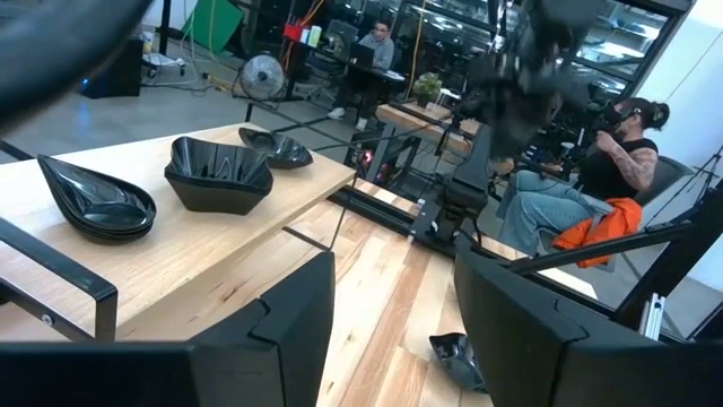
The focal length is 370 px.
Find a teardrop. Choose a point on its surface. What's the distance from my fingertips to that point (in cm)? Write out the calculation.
Where the fingertips would meet: pixel (397, 271), depth ≈ 11.0 cm
Teardrop: pixel (95, 201), depth ≈ 26.4 cm
Ahead = object depth − fingertip depth = 26.4 − 11.0 = 15.4 cm
Right of the fingertips ≈ -20.6 cm
Down from the fingertips ≈ -2.3 cm
Straight-line distance = √(ahead² + right² + down²) = √(15.4² + (-20.6)² + (-2.3)²) = 25.8 cm
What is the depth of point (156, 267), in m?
0.254
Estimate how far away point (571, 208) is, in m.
1.995
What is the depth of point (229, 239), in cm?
30.8
